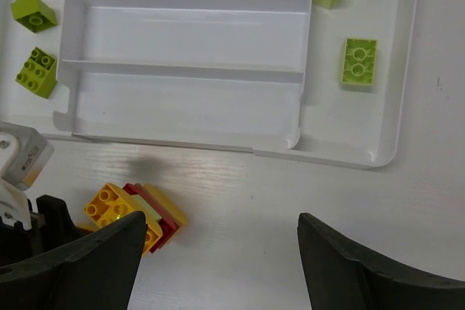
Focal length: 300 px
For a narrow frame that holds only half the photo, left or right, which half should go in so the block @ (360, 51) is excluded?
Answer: left
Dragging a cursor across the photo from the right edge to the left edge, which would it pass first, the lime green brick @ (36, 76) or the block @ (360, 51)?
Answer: the block
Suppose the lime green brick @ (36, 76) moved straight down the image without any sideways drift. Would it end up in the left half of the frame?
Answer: yes
